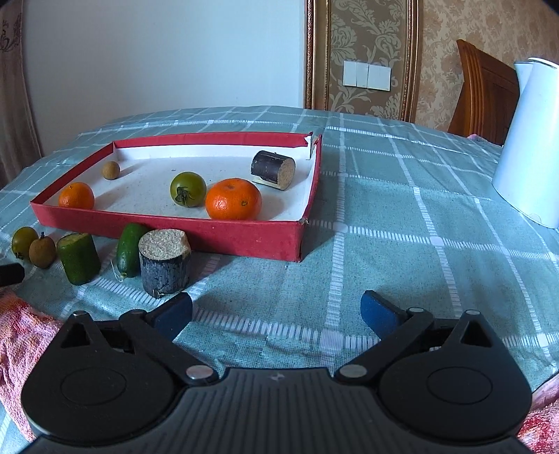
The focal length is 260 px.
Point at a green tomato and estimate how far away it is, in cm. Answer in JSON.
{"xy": [187, 188], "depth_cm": 22.4}
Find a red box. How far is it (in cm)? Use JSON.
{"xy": [244, 238], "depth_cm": 17.5}
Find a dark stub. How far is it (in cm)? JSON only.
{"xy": [164, 260], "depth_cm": 14.4}
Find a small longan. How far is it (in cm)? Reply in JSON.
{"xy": [111, 170], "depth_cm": 29.1}
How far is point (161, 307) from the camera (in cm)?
9.9
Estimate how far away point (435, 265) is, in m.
0.180
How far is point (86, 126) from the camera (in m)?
0.834
